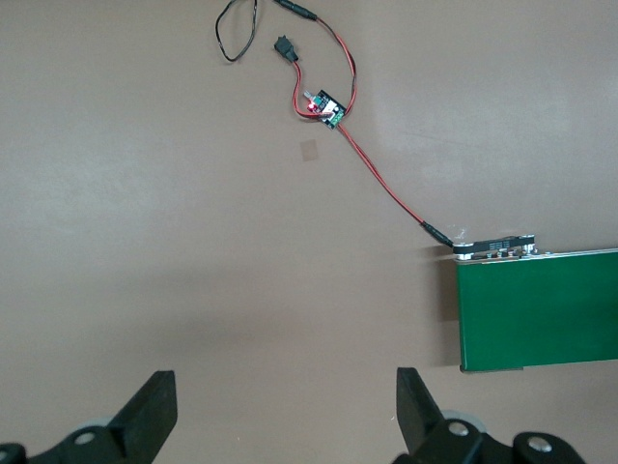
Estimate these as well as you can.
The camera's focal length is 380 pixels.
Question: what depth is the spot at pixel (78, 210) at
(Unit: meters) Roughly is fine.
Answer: 0.57 meters

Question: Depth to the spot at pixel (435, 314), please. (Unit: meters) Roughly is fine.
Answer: 0.57 meters

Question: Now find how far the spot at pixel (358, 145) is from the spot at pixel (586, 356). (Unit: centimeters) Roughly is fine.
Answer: 42 centimeters

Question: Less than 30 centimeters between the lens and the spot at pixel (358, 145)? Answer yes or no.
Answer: no

